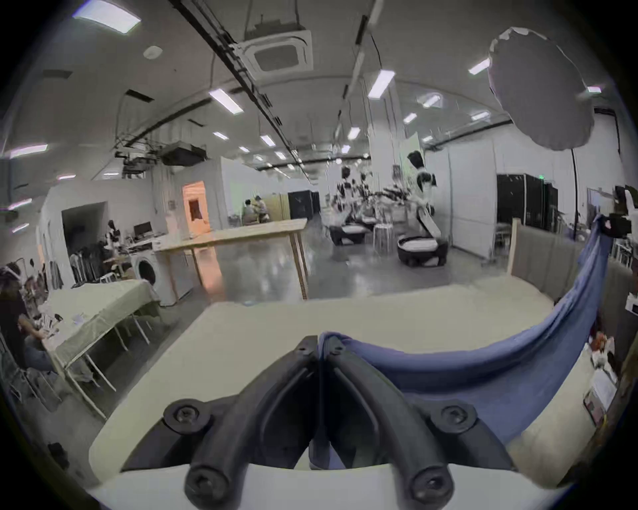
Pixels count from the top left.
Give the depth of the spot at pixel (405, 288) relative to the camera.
~1.89 m
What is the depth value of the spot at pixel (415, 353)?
~0.54 m
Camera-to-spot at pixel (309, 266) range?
~2.94 m
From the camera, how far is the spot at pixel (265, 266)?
~3.13 m
